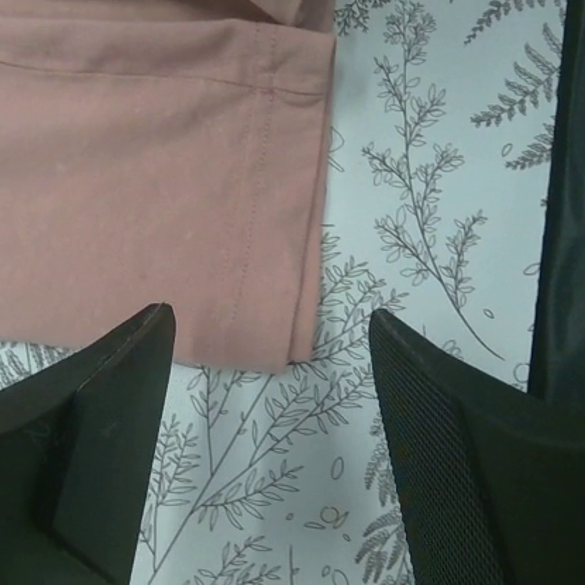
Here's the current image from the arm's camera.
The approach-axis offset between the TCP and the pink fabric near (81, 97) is 8.9 centimeters.
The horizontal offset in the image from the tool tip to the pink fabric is 6.9 centimeters to the left.
